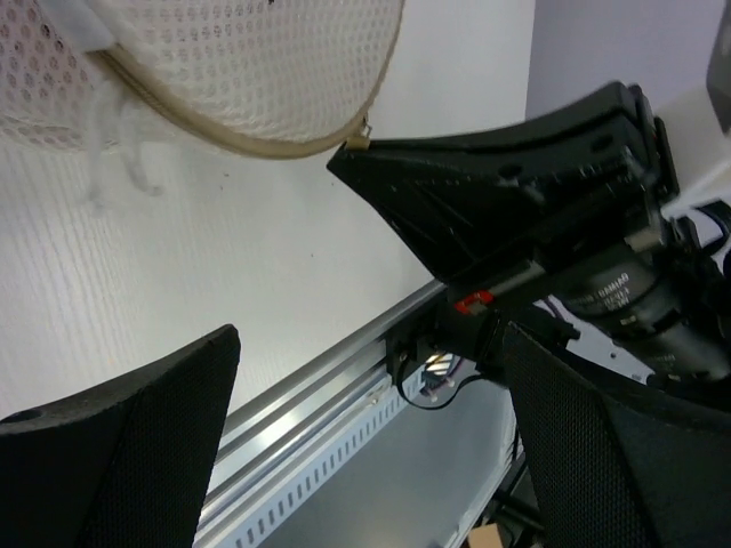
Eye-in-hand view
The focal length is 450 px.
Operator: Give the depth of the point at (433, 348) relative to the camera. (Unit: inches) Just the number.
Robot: 20.7
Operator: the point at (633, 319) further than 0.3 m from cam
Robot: no
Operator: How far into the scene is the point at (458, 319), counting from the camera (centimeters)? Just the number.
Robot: 50.1
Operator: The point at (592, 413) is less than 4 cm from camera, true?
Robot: no
